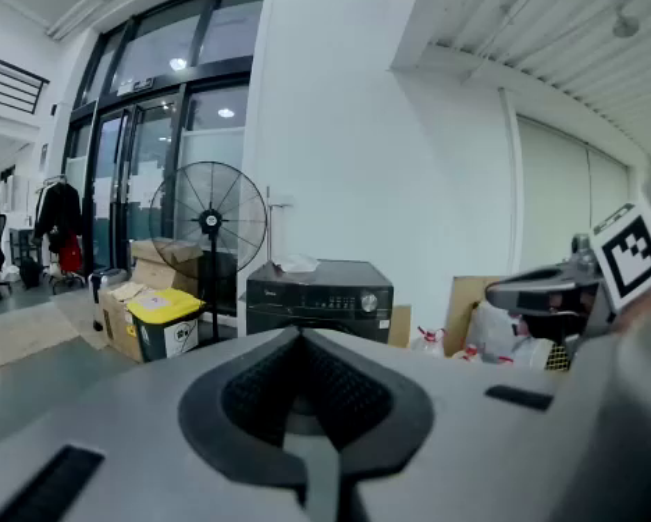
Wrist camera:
**Question:** farther from camera: the spot at [429, 219] or the spot at [227, 333]? Format: JSON
**Answer:** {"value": "spot at [227, 333]"}

**Question:** Does the spot at [483, 162] lie beyond 4 m of the camera? Format: JSON
**Answer:** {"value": false}

**Question:** Is it more than 1 m from the camera to the spot at [269, 256]? Format: JSON
**Answer:** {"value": true}

**Question:** what depth is the spot at [232, 66] at
Report lengths in metres. Format: JSON
**Answer:** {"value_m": 1.46}

**Question:** What's the range from the camera to the spot at [130, 96] (metres)? Format: JSON
**Answer:** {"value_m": 1.44}

**Question:** In this picture, how far from the camera is the spot at [303, 238] (metres)? Format: JSON
**Answer:** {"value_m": 1.56}

**Question:** Straight-line distance, the spot at [227, 333] to the spot at [130, 96] (metres)? Format: JSON
**Answer:** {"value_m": 3.11}

**Question:** how far away is the spot at [303, 238] from the spot at [232, 66]
Report lengths in metres. Format: JSON
**Answer:** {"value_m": 1.97}

